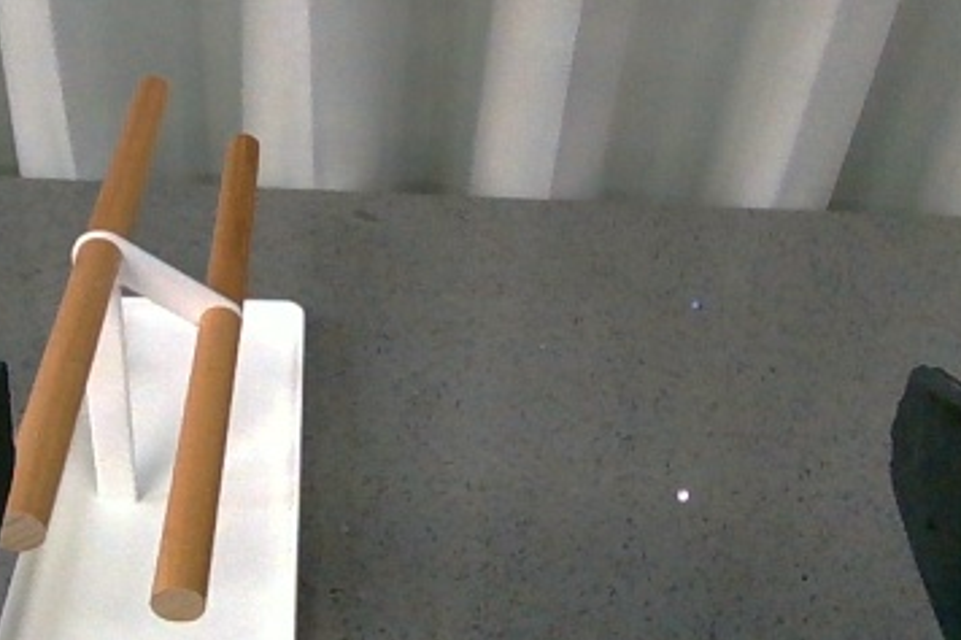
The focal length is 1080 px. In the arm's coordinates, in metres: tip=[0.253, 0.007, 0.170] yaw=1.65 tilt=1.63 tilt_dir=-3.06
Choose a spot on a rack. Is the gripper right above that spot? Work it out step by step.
Rack: at (155, 598)
Where the gripper would land: below the picture
Error right in the picture ~ -0.055 m
Error up in the picture ~ 0.127 m
Picture right, in the arm's axes = (cos(yaw), sin(yaw)) = (cos(1.65), sin(1.65)) = (-0.079, 0.997)
Picture up, in the arm's axes = (-sin(yaw), cos(yaw)) = (-0.997, -0.079)
Move = error right * picture right + error up * picture up = -0.055 * (-0.079, 0.997) + 0.127 * (-0.997, -0.079) = (-0.122, -0.065) m
Target = tip + move = (0.253, 0.007) + (-0.122, -0.065) = (0.131, -0.058) m
Length of the move = sqrt((-0.122)**2 + (-0.065)**2) = 0.138 m
Lined up (within 0.02 m)? 0.138 >= 0.02, so no
